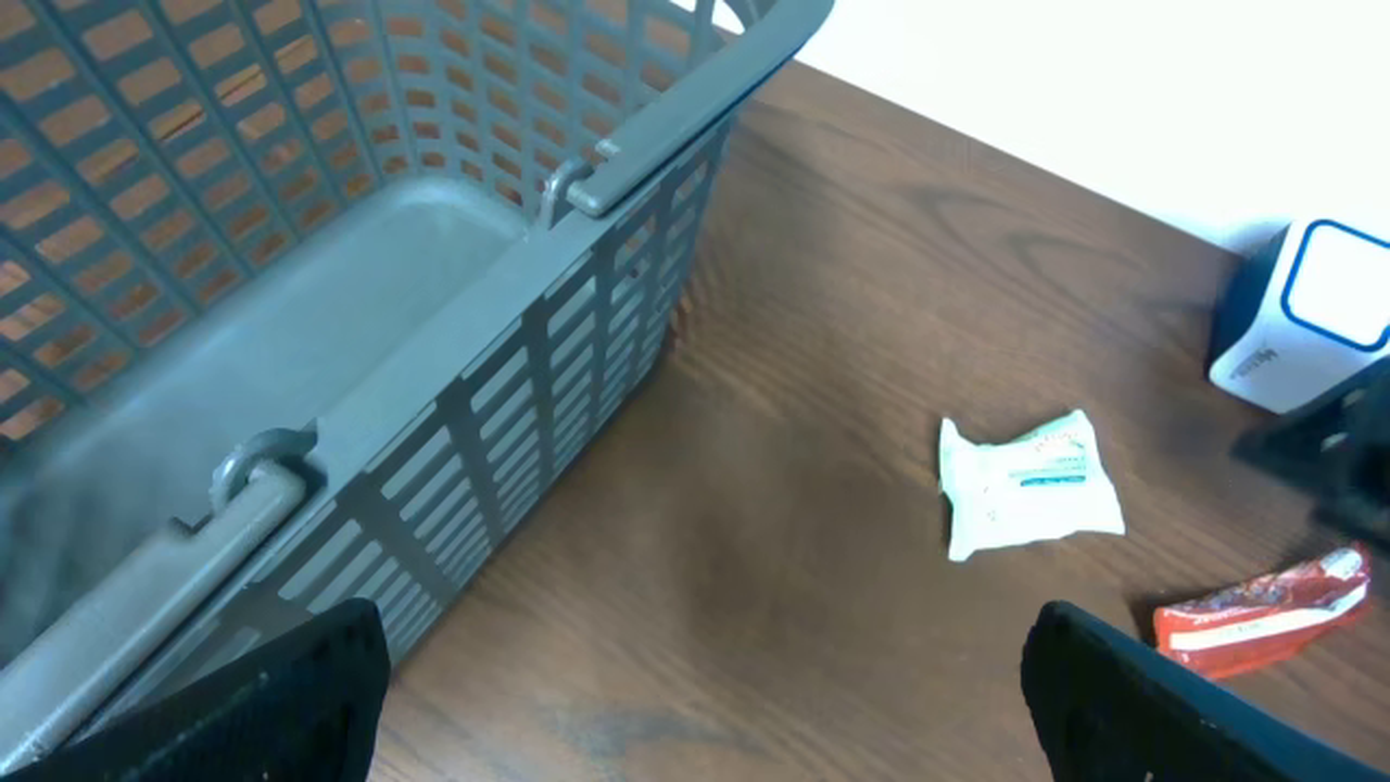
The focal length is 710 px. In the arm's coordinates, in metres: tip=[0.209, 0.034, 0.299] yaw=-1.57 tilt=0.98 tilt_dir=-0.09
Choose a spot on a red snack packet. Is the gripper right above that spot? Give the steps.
Red snack packet: at (1243, 628)
Spot straight below the gripper: (621, 750)
Error right in the picture ≈ 0.350 m
Error up in the picture ≈ 0.062 m
Picture right, in the arm's axes = (cos(yaw), sin(yaw)) = (cos(-1.57), sin(-1.57)) = (0.001, -1.000)
Picture up, in the arm's axes = (-sin(yaw), cos(yaw)) = (1.000, 0.001)
Move = error right × picture right + error up × picture up = 0.350 × (0.001, -1.000) + 0.062 × (1.000, 0.001) = (0.062, -0.350) m
New position = tip + move = (0.209, 0.034) + (0.062, -0.350) = (0.271, -0.316) m
Distance to move = √(0.062² + (-0.350)²) = 0.355 m
Lined up (within 0.02 m)? 0.355 ≥ 0.02, so no
